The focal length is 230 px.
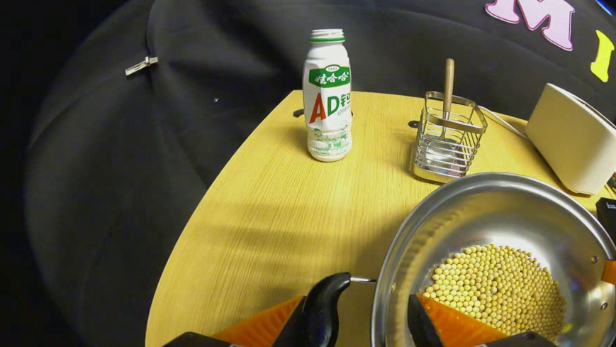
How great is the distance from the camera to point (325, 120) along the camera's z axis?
26.4 cm

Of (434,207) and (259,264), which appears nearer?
(434,207)

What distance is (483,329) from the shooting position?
59 mm

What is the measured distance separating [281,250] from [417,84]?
60.0 centimetres

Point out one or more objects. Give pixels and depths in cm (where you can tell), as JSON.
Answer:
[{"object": "drink bottle", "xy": [327, 107], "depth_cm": 25.1}, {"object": "wire rack", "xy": [446, 142]}, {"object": "steel pot", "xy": [497, 209], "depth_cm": 16.2}]

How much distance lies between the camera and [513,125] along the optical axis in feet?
1.236

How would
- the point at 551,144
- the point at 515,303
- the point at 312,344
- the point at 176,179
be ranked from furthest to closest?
the point at 176,179, the point at 551,144, the point at 515,303, the point at 312,344

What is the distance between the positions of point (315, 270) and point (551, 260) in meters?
0.265

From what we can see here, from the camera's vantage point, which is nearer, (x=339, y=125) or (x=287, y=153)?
(x=339, y=125)

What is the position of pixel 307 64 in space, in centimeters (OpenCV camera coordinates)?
(-0.9, -13.7, 22.9)

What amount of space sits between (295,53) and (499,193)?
560mm

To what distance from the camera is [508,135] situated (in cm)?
35.3

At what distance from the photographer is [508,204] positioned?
0.156 m

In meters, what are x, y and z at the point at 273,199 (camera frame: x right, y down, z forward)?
(-0.041, 0.032, 0.263)

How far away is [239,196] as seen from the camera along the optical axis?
0.271m

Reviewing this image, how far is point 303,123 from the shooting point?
0.402 m

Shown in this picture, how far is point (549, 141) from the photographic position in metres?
0.255

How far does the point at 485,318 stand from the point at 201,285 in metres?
0.265
